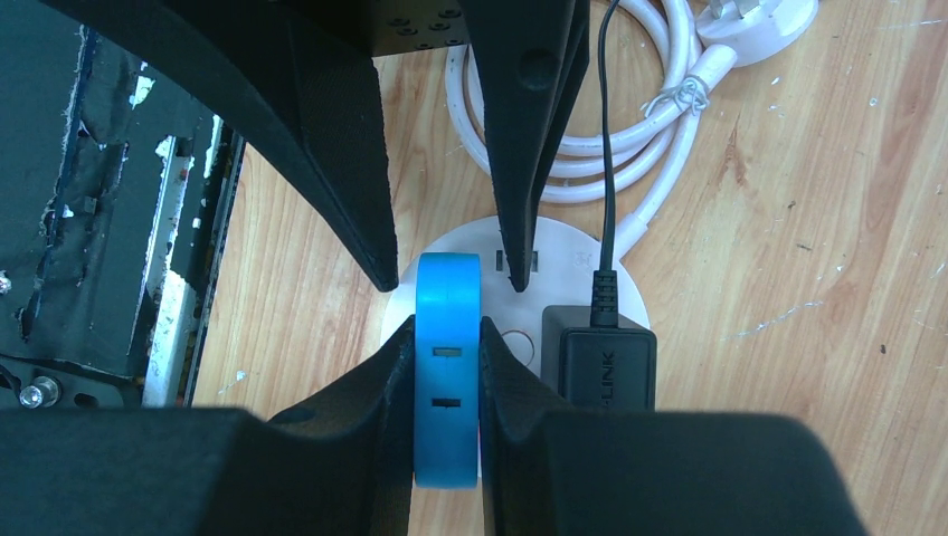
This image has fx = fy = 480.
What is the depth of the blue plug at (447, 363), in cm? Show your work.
Actual size ≈ 6.0 cm
Endpoints: (447, 252), (447, 488)
Size in the image = 488 - 252 = 236 px
Depth = focal length × actual size / size in the image = 480 × 6.0 / 236 = 12.2 cm
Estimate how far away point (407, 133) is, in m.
0.203
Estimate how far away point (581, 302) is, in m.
0.177
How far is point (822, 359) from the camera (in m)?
0.203
